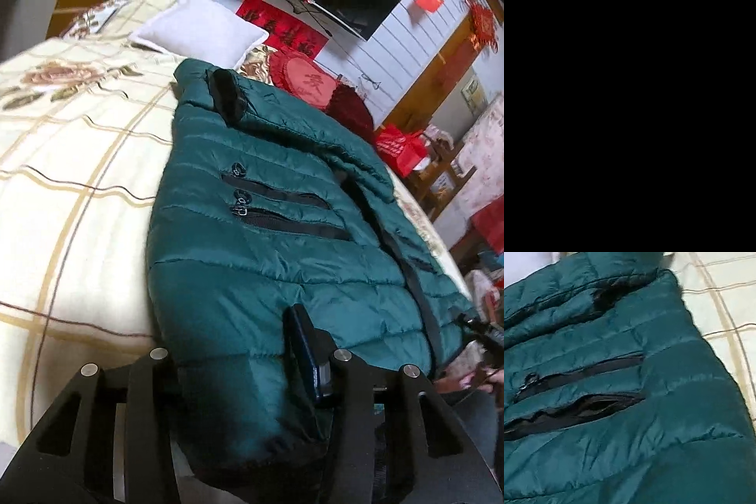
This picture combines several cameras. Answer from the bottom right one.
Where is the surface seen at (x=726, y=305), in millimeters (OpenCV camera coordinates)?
(90, -71, 258)

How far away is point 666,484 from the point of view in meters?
0.10

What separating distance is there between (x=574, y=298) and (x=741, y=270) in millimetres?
198

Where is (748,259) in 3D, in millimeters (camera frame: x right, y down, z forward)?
(160, -165, 347)

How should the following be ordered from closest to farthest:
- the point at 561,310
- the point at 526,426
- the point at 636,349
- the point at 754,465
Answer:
the point at 754,465 < the point at 526,426 < the point at 636,349 < the point at 561,310

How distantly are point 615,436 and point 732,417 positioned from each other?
0.05 metres

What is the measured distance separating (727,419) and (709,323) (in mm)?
139

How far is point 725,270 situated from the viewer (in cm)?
33.4

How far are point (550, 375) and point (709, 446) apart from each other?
0.483 feet

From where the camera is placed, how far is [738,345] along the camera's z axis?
202 millimetres

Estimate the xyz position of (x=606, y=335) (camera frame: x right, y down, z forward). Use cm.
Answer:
(-1.8, -3.5, 24.1)

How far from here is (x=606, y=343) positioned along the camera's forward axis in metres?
0.23

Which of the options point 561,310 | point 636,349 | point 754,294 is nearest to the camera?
point 636,349

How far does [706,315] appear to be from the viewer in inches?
9.90

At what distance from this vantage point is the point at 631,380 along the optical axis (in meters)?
0.18

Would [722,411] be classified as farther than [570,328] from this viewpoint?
No

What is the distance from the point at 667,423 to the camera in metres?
0.13

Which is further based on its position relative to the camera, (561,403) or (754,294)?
(754,294)

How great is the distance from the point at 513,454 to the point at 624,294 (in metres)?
0.21

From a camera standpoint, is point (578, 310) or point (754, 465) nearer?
point (754, 465)

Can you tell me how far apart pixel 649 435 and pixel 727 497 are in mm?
48

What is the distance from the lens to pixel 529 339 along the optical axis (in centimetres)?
30.5

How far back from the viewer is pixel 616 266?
0.31 metres
